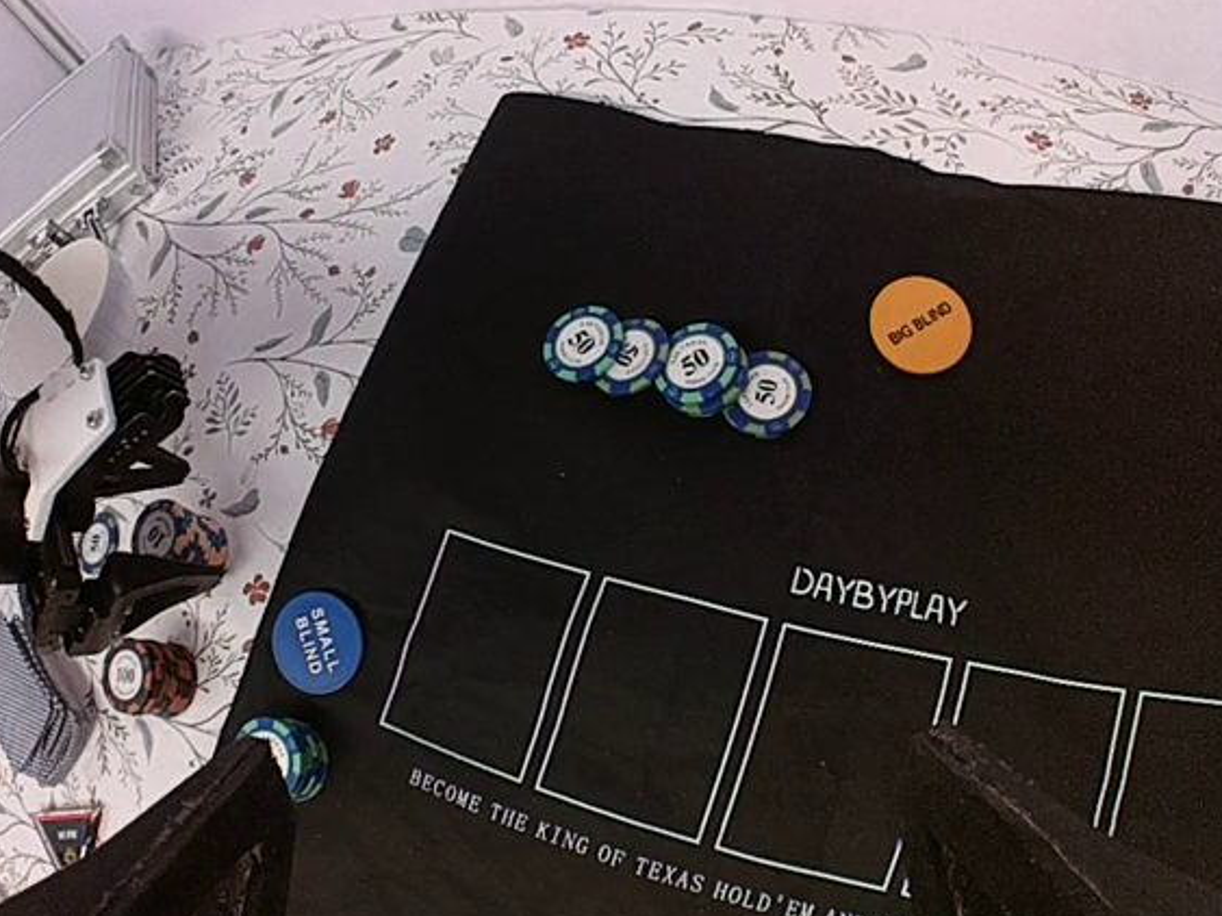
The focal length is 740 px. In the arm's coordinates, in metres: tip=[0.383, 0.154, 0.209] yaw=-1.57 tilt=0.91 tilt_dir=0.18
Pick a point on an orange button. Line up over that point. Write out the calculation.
Orange button: at (921, 322)
Spot straight below the gripper: (713, 749)
Gap right in the image ≈ 0.112 m
Gap up in the image ≈ 0.173 m
Image right, in the arm's axes = (cos(yaw), sin(yaw)) = (cos(-1.57), sin(-1.57)) = (0.001, -1.000)
Image up, in the arm's axes = (-sin(yaw), cos(yaw)) = (1.000, 0.001)
Move = gap right × image right + gap up × image up = 0.112 × (0.001, -1.000) + 0.173 × (1.000, 0.001) = (0.173, -0.112) m
Goal = tip + move = (0.383, 0.154) + (0.173, -0.112) = (0.556, 0.042) m
Length of the move = √(0.173² + (-0.112)²) = 0.206 m
Lined up already (within 0.02 m)? 0.206 ≥ 0.02, so no
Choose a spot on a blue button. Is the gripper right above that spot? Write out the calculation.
Blue button: at (317, 641)
Spot straight below the gripper: (713, 749)
Gap right in the image ≈ -0.176 m
Gap up in the image ≈ 0.049 m
Image right, in the arm's axes = (cos(yaw), sin(yaw)) = (cos(-1.57), sin(-1.57)) = (0.001, -1.000)
Image up, in the arm's axes = (-sin(yaw), cos(yaw)) = (1.000, 0.001)
Move = gap right × image right + gap up × image up = -0.176 × (0.001, -1.000) + 0.049 × (1.000, 0.001) = (0.049, 0.176) m
Goal = tip + move = (0.383, 0.154) + (0.049, 0.176) = (0.432, 0.330) m
Length of the move = √(0.049² + 0.176²) = 0.183 m
Lined up (within 0.02 m)? 0.183 ≥ 0.02, so no
